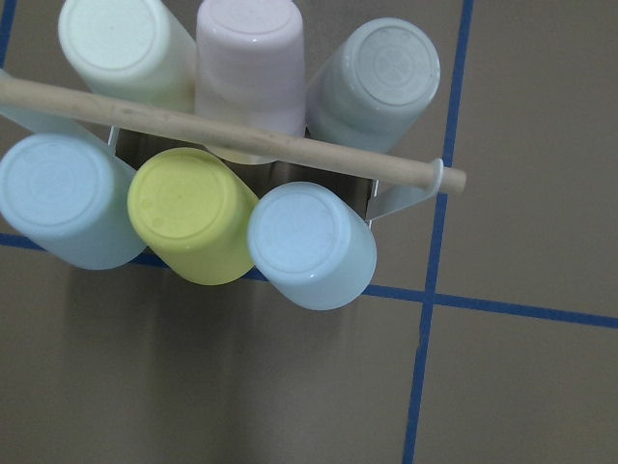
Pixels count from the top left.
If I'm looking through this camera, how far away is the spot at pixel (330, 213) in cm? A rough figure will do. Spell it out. Twenty-three centimetres
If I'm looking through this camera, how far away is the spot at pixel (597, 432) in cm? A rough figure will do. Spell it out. Forty-one centimetres
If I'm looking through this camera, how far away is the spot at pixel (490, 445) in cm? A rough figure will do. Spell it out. Forty centimetres
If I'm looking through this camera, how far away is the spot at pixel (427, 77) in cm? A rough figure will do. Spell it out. Twenty-four centimetres
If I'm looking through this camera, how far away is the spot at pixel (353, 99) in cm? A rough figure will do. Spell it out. Twenty-five centimetres
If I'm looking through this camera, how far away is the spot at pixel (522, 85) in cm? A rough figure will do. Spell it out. Forty-one centimetres
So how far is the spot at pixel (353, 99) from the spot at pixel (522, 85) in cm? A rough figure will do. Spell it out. Twenty-five centimetres
